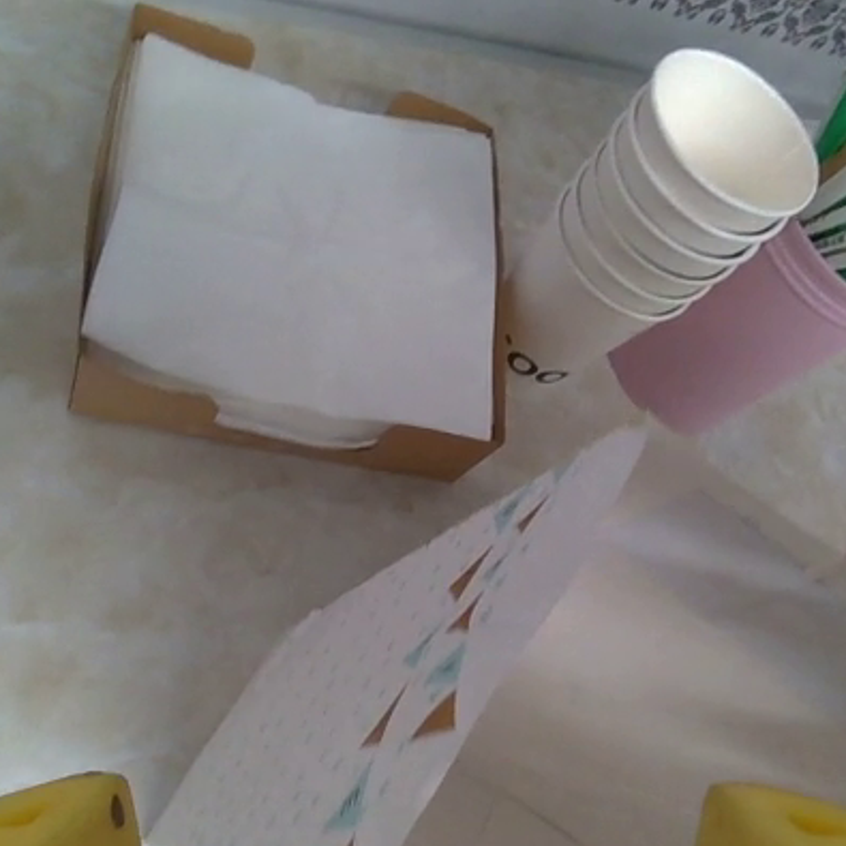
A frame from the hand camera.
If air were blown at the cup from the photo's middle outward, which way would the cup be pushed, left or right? right
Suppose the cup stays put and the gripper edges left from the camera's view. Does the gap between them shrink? no
